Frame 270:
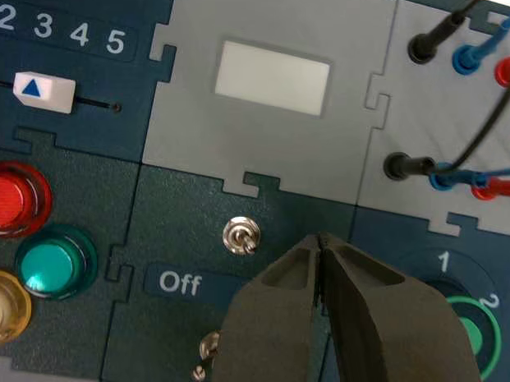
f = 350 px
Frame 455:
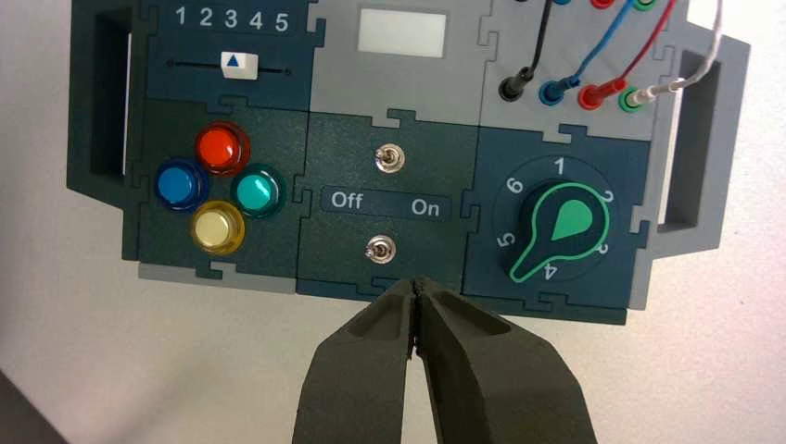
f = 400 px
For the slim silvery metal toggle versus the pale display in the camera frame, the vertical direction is down.
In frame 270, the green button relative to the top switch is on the left.
